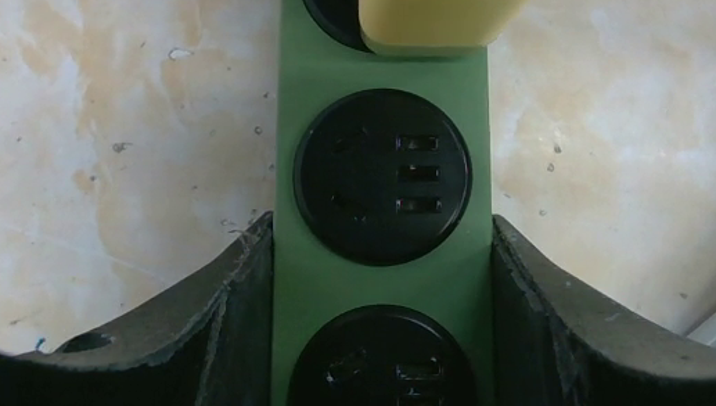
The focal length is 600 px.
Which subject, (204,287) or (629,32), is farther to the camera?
(629,32)

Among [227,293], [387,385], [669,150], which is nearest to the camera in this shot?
[227,293]

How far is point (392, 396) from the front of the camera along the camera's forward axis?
4.67 inches

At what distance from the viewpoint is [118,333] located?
0.08m

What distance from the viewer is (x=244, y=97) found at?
0.16 metres

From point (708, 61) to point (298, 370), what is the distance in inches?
5.59

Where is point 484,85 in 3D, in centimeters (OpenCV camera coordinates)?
(2.7, -2.5, 12.7)

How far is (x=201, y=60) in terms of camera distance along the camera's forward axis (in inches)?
6.53

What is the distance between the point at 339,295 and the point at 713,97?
0.403 feet

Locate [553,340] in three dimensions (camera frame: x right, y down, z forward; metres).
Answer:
(0.028, 0.019, 0.085)

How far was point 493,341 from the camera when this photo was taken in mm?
128

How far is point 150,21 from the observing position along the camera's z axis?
0.550 ft

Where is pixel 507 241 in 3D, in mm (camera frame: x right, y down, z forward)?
(31, 8, 124)

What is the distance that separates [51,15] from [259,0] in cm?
5.8

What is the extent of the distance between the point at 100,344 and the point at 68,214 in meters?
0.10

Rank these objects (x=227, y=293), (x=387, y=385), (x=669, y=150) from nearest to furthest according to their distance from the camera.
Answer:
1. (x=227, y=293)
2. (x=387, y=385)
3. (x=669, y=150)

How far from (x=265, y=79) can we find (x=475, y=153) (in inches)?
2.68

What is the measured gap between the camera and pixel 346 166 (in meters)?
0.12

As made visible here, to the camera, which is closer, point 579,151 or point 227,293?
point 227,293

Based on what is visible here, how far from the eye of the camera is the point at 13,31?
167 millimetres

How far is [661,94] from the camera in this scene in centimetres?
16.4

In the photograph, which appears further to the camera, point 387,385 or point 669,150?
point 669,150
